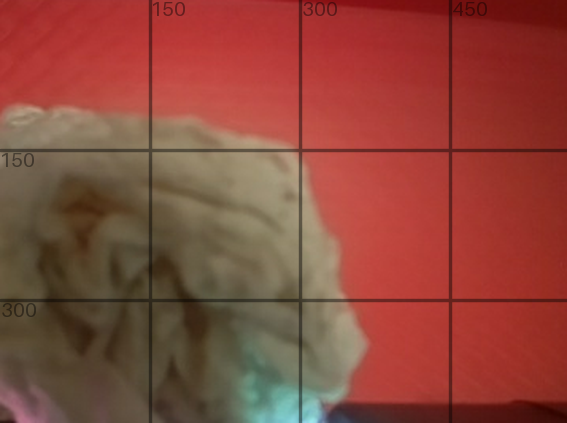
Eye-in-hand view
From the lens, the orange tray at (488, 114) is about 22.1 centimetres away.
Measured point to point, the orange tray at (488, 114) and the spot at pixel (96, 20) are 15.1 centimetres apart.
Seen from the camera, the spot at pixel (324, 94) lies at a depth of 20.0 centimetres.
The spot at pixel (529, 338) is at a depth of 23.0 centimetres.
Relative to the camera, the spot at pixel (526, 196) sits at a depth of 22.7 centimetres.
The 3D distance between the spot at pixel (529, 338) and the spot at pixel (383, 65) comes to 12.7 centimetres.
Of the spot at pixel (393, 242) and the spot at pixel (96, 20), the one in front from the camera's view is the spot at pixel (96, 20).
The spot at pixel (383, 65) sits 20.7 centimetres from the camera.
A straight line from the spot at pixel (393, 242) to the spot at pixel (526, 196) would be 6.0 centimetres long.
